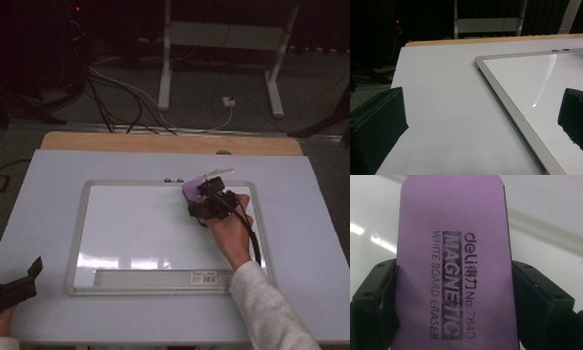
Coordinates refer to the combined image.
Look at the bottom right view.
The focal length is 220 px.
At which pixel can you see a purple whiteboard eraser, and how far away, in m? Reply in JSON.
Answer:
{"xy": [453, 270], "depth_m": 0.084}

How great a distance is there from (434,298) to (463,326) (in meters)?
0.015

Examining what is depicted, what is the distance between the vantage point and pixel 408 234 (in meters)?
0.087

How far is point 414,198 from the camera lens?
3.60 inches

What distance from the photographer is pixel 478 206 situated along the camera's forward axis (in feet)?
0.301

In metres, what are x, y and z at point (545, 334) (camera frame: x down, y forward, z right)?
(0.022, 0.072, 0.024)

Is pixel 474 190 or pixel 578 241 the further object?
pixel 578 241

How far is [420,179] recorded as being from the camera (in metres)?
0.094

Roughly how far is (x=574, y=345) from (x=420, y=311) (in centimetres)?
4.9

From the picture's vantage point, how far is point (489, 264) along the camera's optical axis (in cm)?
8.6

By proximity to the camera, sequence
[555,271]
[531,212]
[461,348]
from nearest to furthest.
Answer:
[461,348] < [555,271] < [531,212]

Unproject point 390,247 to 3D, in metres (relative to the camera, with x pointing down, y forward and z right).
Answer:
(-0.012, 0.156, -0.056)

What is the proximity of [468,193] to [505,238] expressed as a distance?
25mm

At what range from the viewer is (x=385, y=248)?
0.155m

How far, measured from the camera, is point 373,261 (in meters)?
0.149

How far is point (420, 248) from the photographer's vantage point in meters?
0.086

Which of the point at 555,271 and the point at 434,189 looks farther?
the point at 555,271

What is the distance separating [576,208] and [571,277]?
0.077 meters
